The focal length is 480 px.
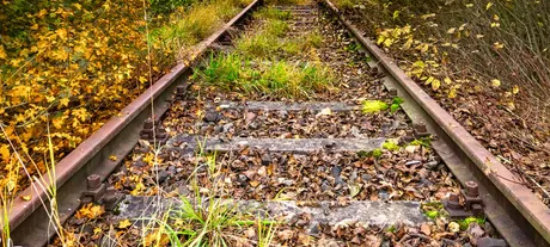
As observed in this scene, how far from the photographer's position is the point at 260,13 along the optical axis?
35.3ft

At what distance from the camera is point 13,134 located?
2949 millimetres

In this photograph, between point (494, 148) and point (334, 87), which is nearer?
point (494, 148)

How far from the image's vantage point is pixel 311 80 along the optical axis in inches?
193

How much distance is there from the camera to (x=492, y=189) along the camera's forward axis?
8.20ft

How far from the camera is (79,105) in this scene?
11.6ft

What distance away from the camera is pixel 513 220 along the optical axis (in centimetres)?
228

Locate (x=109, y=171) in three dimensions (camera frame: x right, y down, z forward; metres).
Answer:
(-1.01, 0.29, 2.91)

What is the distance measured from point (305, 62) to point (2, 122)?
3604 millimetres

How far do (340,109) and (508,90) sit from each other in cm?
157

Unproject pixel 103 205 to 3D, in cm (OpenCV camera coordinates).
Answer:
(-91, 44, 254)

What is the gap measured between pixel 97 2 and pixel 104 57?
832 mm

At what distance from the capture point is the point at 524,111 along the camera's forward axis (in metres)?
3.75

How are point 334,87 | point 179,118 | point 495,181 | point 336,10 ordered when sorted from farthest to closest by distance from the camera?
1. point 336,10
2. point 334,87
3. point 179,118
4. point 495,181

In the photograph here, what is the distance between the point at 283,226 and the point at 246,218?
192 millimetres

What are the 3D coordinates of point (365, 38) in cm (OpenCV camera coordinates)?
(127, -120, 676)

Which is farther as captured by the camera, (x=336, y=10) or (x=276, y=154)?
(x=336, y=10)

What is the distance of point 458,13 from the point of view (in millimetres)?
5857

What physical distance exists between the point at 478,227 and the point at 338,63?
3.97m

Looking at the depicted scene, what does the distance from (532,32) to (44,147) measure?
421 cm

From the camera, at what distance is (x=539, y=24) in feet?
14.3

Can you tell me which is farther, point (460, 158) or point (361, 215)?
point (460, 158)

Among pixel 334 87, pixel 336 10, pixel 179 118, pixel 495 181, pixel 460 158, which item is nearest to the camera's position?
pixel 495 181
